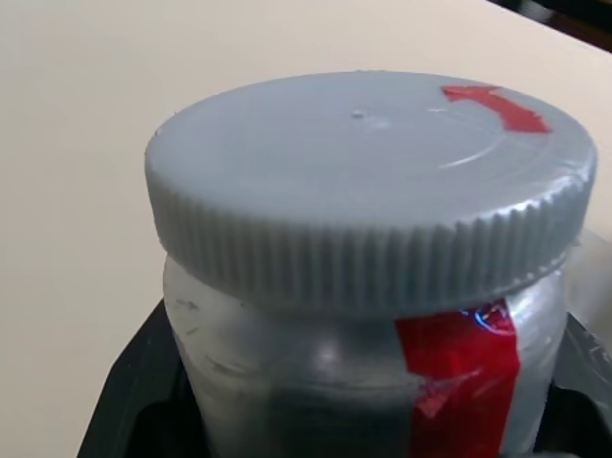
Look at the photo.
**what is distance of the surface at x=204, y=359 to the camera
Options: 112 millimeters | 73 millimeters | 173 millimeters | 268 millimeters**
73 millimeters

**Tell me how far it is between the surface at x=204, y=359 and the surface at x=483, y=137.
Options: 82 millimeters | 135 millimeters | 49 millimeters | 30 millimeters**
49 millimeters

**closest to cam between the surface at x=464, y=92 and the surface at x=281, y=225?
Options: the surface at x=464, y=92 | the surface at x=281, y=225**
the surface at x=281, y=225

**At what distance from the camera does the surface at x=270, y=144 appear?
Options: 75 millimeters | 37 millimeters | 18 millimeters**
75 millimeters

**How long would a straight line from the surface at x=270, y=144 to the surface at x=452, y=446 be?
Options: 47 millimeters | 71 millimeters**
47 millimeters

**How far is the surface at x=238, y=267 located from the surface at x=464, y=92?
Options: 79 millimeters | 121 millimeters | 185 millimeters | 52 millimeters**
52 millimeters

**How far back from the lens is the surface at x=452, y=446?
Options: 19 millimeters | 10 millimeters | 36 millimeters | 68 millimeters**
68 millimeters

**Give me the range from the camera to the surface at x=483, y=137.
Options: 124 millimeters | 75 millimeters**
75 millimeters

